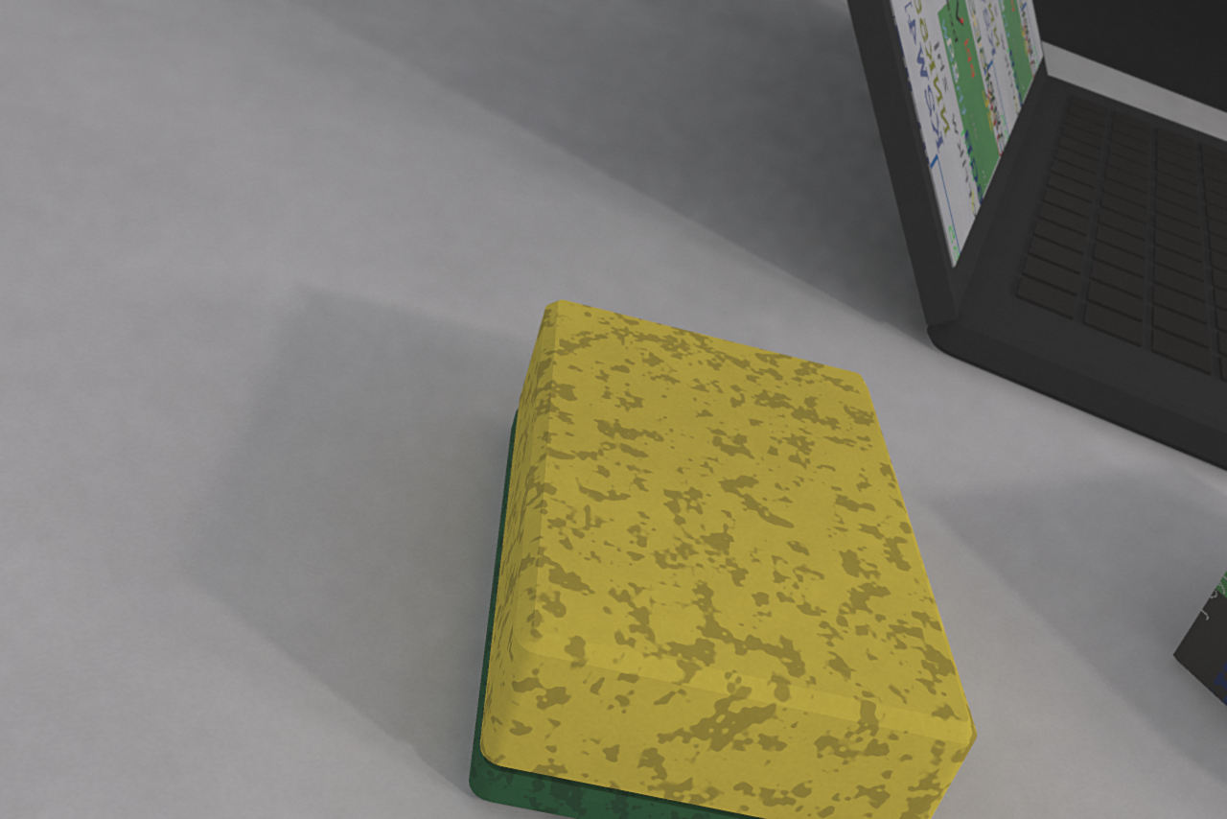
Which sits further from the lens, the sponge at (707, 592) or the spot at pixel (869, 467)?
spot at pixel (869, 467)
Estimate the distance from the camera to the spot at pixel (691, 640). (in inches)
7.1
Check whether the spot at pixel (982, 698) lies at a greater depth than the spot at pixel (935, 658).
Yes.
